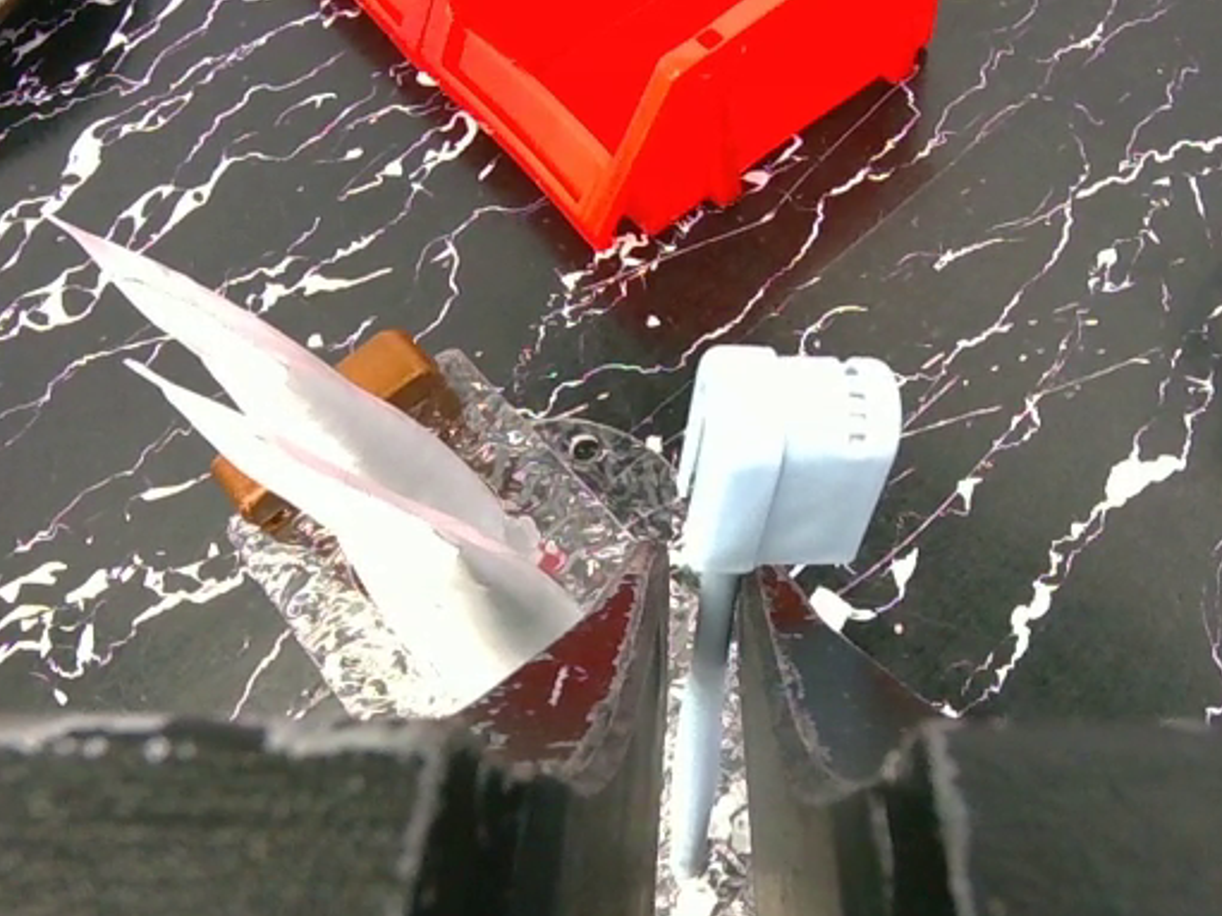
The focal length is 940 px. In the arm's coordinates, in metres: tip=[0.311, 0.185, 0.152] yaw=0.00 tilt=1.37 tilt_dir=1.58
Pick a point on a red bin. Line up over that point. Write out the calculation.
Red bin: pixel (642, 27)
Spot straight below the gripper: (706, 572)
Error right in the picture ≈ -0.038 m
Error up in the picture ≈ 0.292 m
Picture right, in the arm's axes = (cos(yaw), sin(yaw)) = (cos(0.00), sin(0.00)) = (1.000, 0.000)
Picture up, in the arm's axes = (-sin(yaw), cos(yaw)) = (0.000, 1.000)
Move = error right × picture right + error up × picture up = -0.038 × (1.000, 0.000) + 0.292 × (0.000, 1.000) = (-0.038, 0.292) m
New position = tip + move = (0.311, 0.185) + (-0.038, 0.292) = (0.273, 0.477) m
Distance to move = √((-0.038)² + 0.292²) = 0.294 m
Lined up to begin with (within 0.02 m)? 0.294 ≥ 0.02, so no
